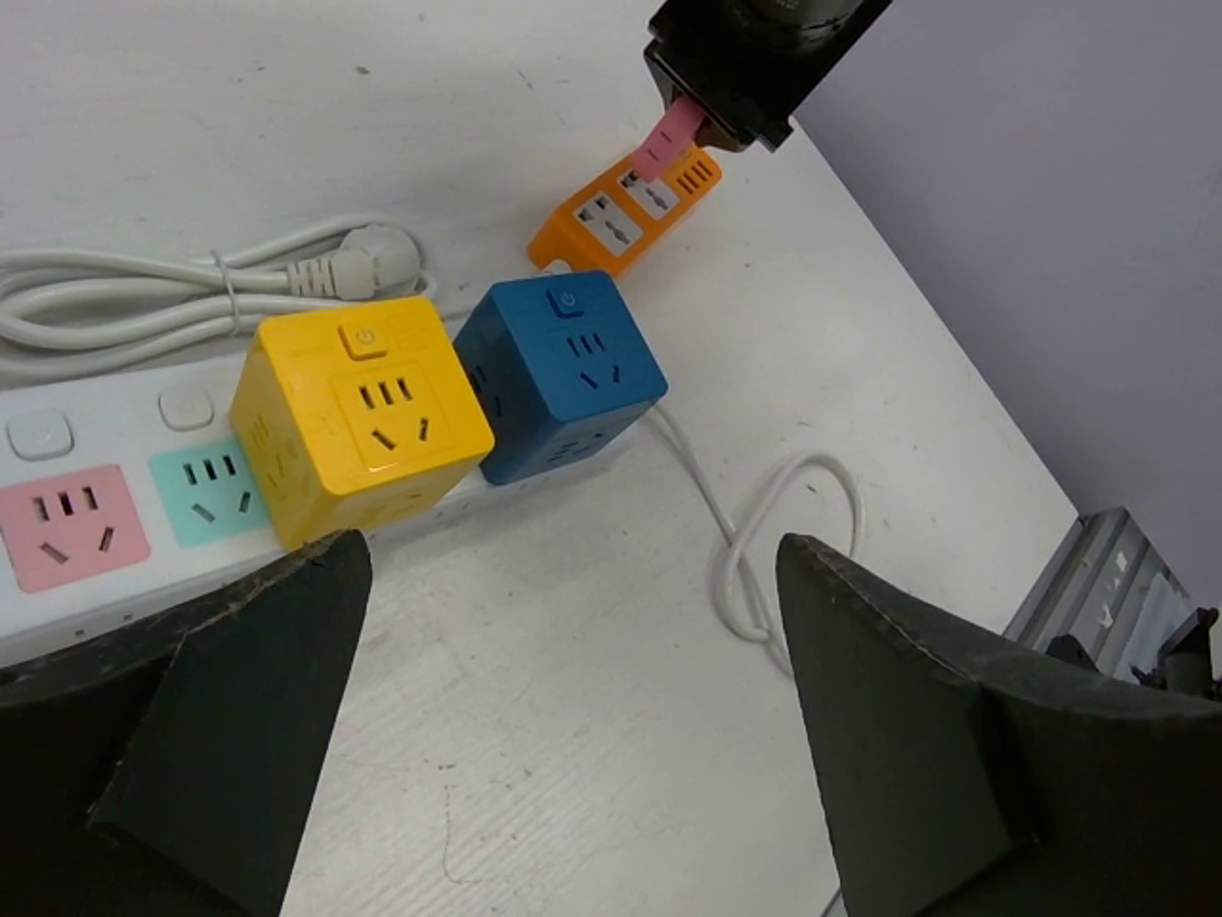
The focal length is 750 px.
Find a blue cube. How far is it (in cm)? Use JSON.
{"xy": [564, 363], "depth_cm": 27.2}
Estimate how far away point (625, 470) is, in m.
0.384
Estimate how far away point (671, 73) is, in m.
0.343
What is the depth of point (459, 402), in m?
0.243
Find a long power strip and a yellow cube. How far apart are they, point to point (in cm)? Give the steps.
Long power strip: pixel (96, 516), depth ≈ 22.8 cm
Yellow cube: pixel (363, 421), depth ≈ 22.2 cm
Difference in the image plane ≈ 8.9 cm
Depth difference = 22.8 - 22.2 = 0.6 cm
Distance = sqrt(difference in the image plane^2 + depth difference^2) = sqrt(8.9^2 + 0.6^2) = 8.9 cm
